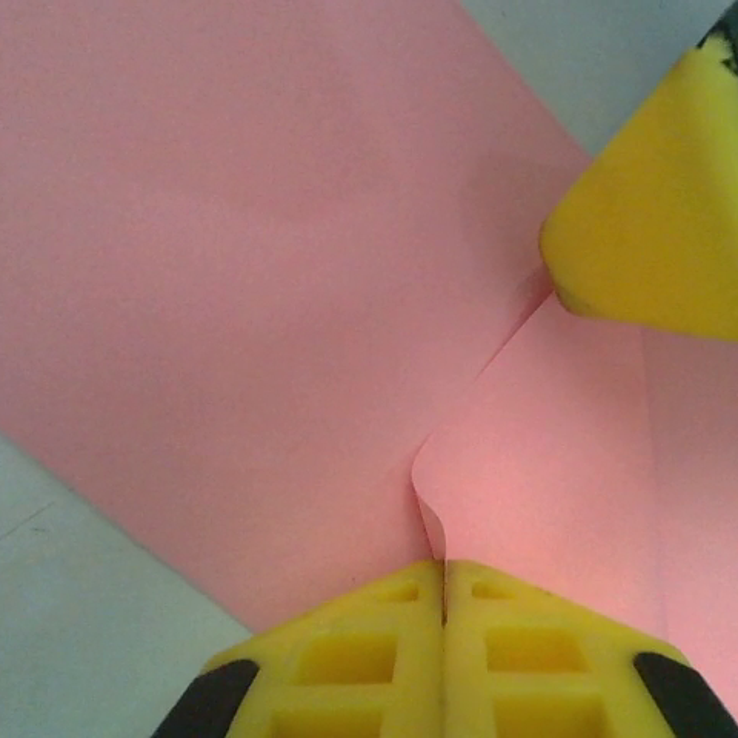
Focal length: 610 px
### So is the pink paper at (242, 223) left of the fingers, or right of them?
left

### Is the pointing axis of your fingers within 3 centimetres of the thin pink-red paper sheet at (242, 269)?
Nope.

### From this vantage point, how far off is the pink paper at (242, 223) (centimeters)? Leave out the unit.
9.0

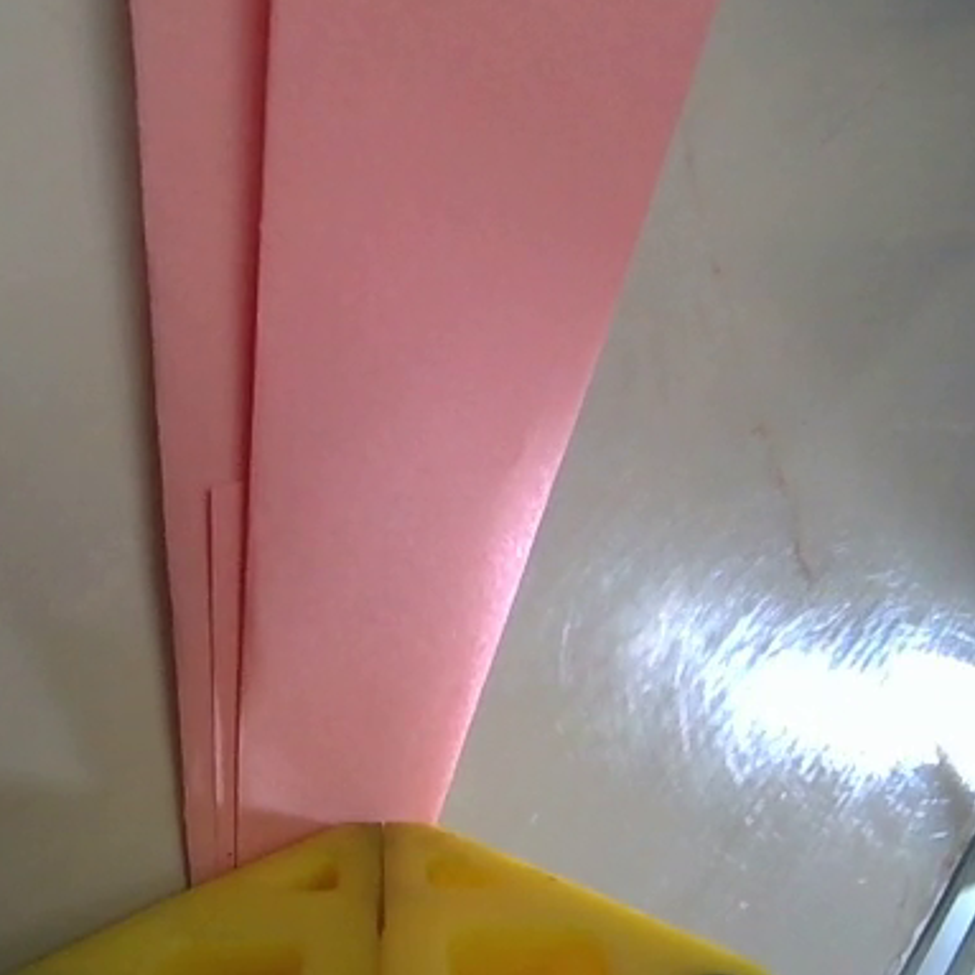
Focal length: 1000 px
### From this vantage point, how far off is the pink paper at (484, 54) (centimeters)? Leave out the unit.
7.8

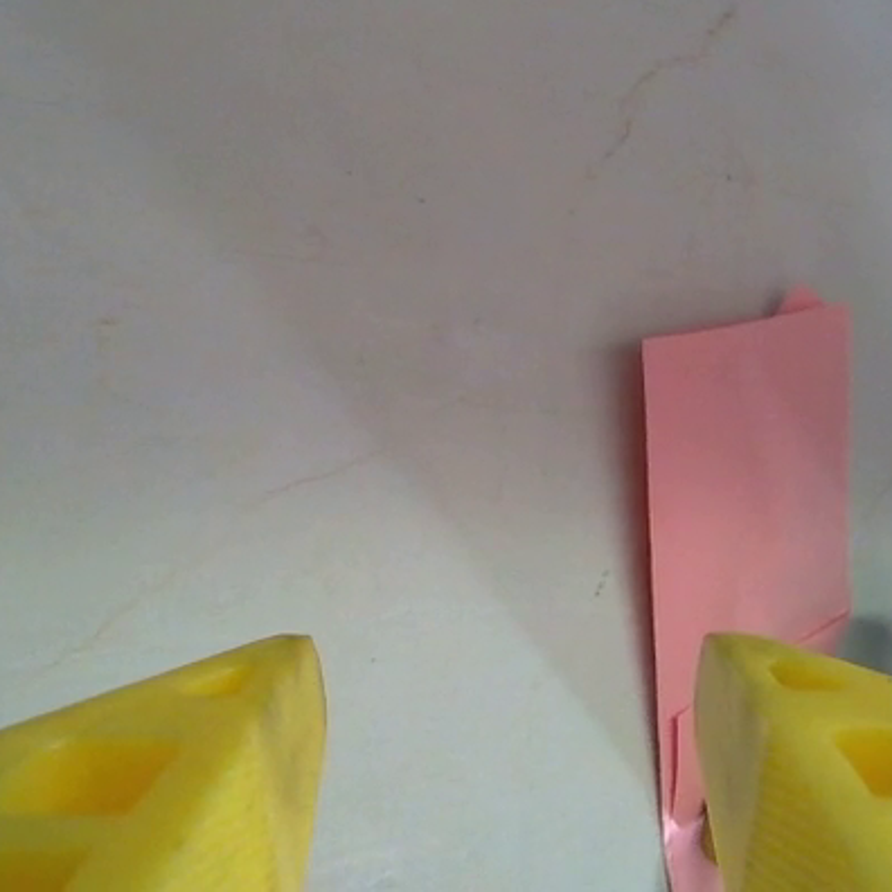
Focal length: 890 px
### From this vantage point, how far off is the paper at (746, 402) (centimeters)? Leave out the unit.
26.5

